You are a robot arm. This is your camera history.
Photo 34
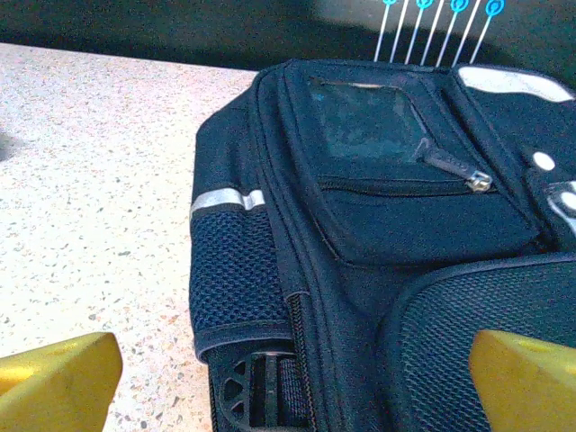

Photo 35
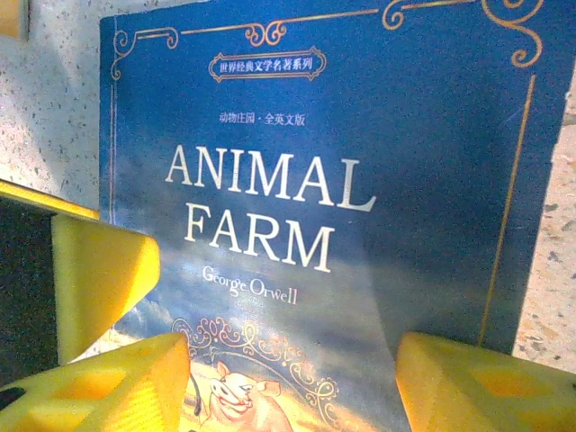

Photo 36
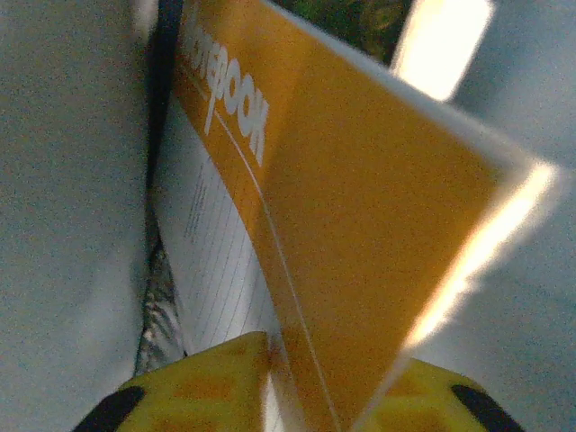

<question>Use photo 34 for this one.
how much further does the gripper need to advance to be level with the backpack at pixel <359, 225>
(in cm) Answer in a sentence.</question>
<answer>For the fingertips to be even with the backpack at pixel <359, 225>, the arm must advance 7.8 centimeters.</answer>
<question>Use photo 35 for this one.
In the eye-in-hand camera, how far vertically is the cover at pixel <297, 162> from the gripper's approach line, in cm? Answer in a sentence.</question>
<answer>In the gripper's frame, the cover at pixel <297, 162> sits relative to its pointing line, up or down, at 4.3 centimeters up.</answer>
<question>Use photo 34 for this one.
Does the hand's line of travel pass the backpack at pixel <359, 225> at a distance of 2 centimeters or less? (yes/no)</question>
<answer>no</answer>
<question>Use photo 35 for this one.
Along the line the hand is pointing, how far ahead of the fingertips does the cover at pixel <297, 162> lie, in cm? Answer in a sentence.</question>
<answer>The approach-axis offset between the TCP and the cover at pixel <297, 162> is 2.8 centimeters.</answer>
